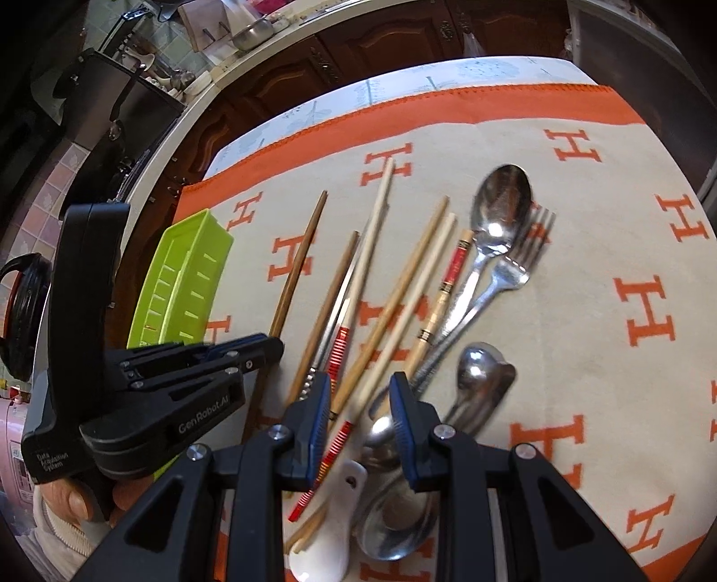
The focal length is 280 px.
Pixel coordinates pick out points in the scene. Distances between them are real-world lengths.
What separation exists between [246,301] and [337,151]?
175 millimetres

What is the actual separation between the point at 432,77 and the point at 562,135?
20.0 cm

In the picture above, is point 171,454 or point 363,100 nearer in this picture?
point 171,454

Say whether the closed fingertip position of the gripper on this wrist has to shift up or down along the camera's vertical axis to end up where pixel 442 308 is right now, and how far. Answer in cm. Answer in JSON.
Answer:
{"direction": "up", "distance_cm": 3.7}

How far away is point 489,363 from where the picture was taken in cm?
13.4

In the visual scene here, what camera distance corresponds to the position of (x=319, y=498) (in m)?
0.146

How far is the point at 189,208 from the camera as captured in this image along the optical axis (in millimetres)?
363

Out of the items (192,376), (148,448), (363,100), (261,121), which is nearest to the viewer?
(148,448)

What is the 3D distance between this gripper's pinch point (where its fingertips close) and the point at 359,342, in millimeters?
47

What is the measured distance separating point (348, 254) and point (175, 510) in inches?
7.16

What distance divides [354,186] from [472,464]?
0.726 ft

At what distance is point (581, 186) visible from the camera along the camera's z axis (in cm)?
13.9

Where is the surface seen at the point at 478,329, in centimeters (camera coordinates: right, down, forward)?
(6.7, 1.2, 14.5)

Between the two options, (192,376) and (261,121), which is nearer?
(192,376)

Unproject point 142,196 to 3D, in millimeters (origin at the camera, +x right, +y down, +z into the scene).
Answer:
(-434, -224, 386)

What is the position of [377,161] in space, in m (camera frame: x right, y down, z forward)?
(0.017, -0.132, 0.222)

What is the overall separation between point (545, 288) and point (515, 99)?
216 millimetres

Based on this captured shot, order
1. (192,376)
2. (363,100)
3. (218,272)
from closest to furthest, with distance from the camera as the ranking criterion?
1. (192,376)
2. (218,272)
3. (363,100)

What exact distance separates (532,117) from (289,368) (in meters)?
0.308

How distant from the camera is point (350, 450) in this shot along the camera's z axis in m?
0.151

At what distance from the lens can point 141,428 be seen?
67 millimetres

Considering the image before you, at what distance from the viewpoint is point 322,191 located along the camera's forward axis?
9.35 inches

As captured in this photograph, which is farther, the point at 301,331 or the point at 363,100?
the point at 363,100

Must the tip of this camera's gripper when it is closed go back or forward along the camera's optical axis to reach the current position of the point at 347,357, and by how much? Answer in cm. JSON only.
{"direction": "forward", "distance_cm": 4.4}

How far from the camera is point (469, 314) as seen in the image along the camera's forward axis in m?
0.148

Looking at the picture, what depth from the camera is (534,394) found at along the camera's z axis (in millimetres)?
120

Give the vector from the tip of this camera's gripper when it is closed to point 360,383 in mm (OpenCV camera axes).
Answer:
(-1, 9, 35)
